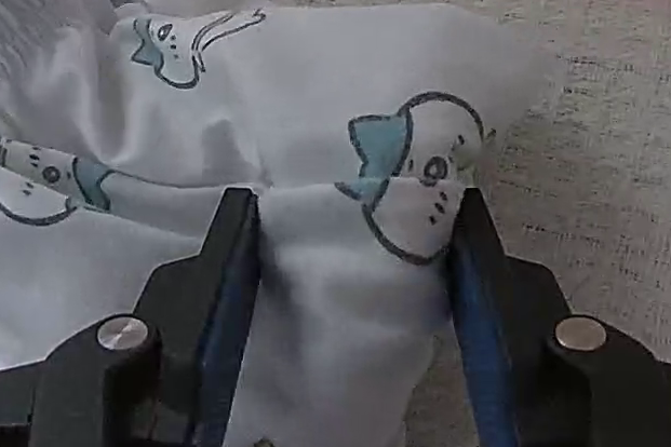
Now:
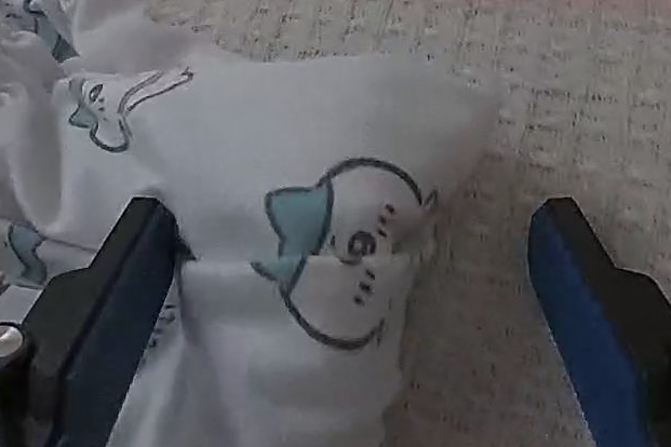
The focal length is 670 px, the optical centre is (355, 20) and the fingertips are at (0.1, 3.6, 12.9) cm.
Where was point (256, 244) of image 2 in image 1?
[336, 168]
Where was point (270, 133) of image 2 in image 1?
[349, 68]
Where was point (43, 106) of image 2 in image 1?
[102, 45]
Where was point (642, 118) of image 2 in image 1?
[666, 89]
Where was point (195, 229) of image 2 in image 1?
[272, 158]
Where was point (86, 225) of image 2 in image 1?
[153, 156]
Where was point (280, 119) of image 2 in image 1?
[358, 56]
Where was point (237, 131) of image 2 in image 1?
[314, 66]
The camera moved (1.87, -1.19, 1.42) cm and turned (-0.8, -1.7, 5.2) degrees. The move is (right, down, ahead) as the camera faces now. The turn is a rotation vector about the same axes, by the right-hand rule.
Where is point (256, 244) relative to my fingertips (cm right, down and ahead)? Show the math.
In image 1: (336, 168)
Lens distortion: small
With the camera's turn undone = (336, 168) rotated by (0.8, 1.7, -5.2) degrees = (369, 158)
Shift in x = 369 - 256 = 113 px
Pixels from centre = 369 - 355 = 14 px
Depth = (focal length * move right - pixels from centre * move ahead) / shift = (670 * 1.87 - 14 * 1.42) / 113 = (1252.9 - 19.88) / 113 = 1233.02 / 113 = 10.9 cm
Right of the camera ≈ -1.7 cm
Down from the camera ≈ 3.8 cm
From the fingertips = (right, down, depth) - fingertips = (-1.7, 3.8, 10.9) - (0.1, 3.6, 12.9) = (-1.8, 0.2, -2.0) cm
Between the fingers? yes
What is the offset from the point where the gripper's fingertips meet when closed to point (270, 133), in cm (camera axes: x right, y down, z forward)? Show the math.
In image 1: (349, 68)
Lens distortion: small
With the camera's turn undone = (349, 68) rotated by (0.8, 1.7, -5.2) degrees = (373, 58)
Shift in x = 373 - 270 = 103 px
Pixels from centre = 373 - 355 = 18 px
Depth = (focal length * move right - pixels from centre * move ahead) / shift = (670 * 1.87 - 18 * 1.42) / 103 = (1252.9 - 25.56) / 103 = 1227.34 / 103 = 11.9 cm
Right of the camera = (x - centre x) * depth / focal length = (270 - 355) * 11.9 / 670 = -1.5 cm
Down from the camera = (y - centre y) * depth / focal length = (133 - 20) * 11.9 / 670 = 2.0 cm
From the fingertips = (right, down, depth) - fingertips = (-1.5, 2.0, 11.9) - (0.1, 3.6, 12.9) = (-1.6, -1.6, -1.0) cm
Between the fingers? no
